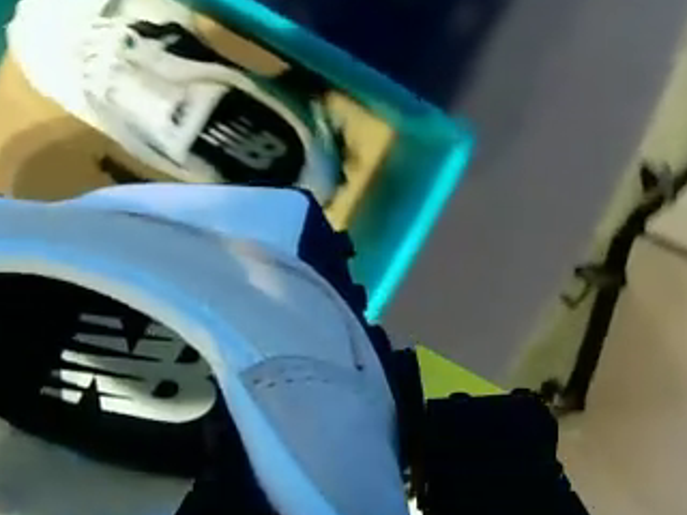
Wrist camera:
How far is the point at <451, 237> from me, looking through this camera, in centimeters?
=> 40.5 cm
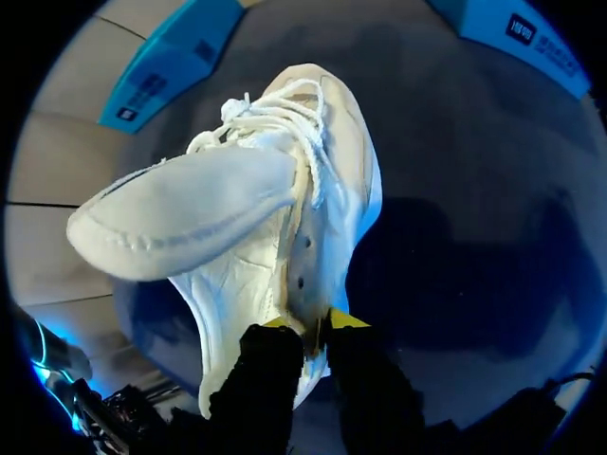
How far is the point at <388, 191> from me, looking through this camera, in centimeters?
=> 15.9 cm
